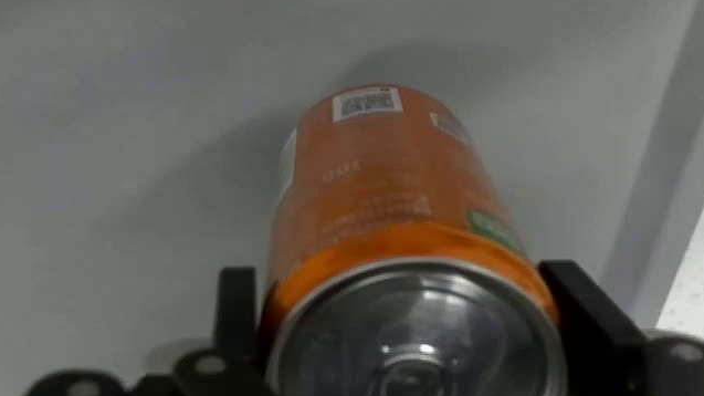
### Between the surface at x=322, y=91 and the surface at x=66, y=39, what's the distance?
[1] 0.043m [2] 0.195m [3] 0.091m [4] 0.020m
[3] 0.091m

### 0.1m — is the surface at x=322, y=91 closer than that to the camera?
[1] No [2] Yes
[1] No

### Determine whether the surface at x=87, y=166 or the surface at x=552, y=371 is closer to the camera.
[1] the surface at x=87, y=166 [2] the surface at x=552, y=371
[2] the surface at x=552, y=371

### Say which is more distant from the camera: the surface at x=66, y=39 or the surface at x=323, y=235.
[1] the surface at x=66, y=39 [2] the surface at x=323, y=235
[1] the surface at x=66, y=39

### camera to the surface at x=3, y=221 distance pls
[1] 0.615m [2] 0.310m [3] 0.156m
[2] 0.310m

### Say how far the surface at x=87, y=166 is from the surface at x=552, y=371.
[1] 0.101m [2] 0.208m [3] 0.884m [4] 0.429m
[2] 0.208m

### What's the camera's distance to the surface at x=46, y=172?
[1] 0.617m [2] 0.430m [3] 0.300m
[3] 0.300m

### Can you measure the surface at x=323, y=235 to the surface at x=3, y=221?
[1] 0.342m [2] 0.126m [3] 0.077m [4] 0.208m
[4] 0.208m

